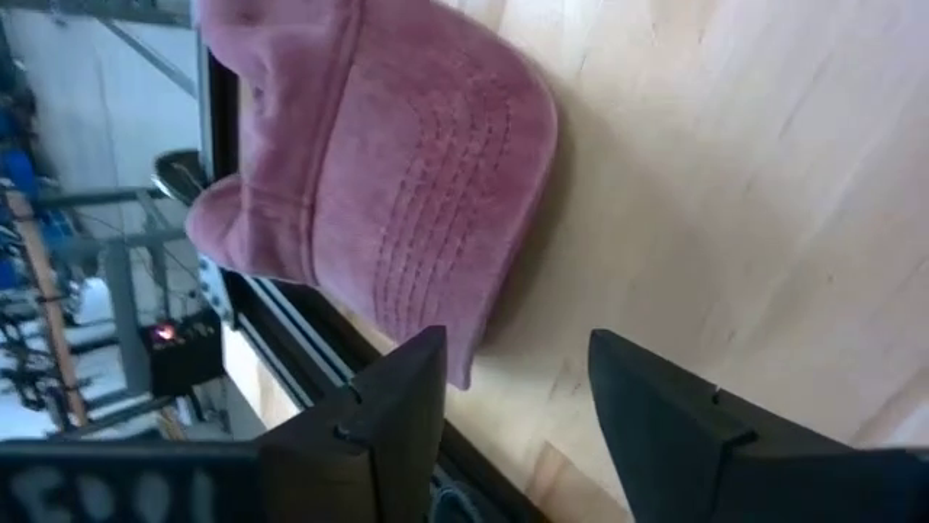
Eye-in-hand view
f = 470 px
Viewed through the wrist-mounted camera, the maroon hat at [375, 205] is displaced vertically from the gripper's boresight by 0.021 m up.
Taken left-right from the claw, the maroon hat at [375, 205] is located 0.042 m left.
From the look of it, the maroon hat at [375, 205] is 0.158 m from the camera.
